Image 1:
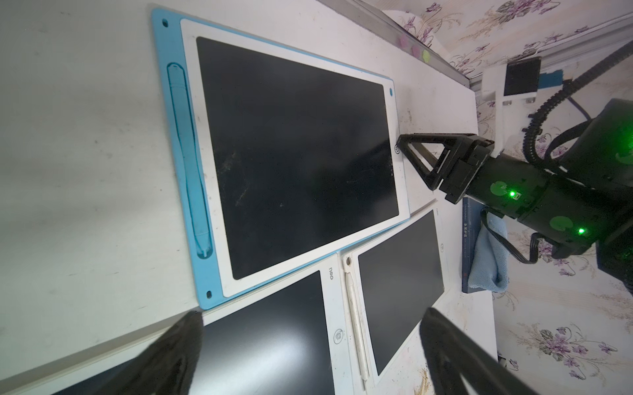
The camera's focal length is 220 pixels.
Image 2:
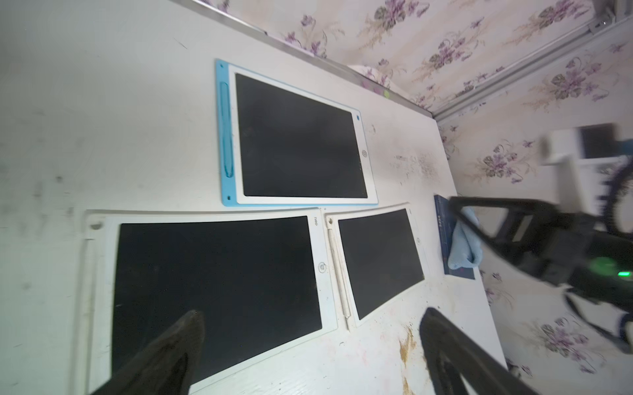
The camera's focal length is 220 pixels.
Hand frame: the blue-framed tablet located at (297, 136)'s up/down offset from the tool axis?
0.7 centimetres up
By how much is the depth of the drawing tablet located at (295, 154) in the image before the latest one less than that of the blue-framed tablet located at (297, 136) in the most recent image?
14.1 centimetres
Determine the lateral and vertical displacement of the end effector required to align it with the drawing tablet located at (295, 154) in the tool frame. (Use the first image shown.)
1.6 centimetres to the left / 2.7 centimetres up
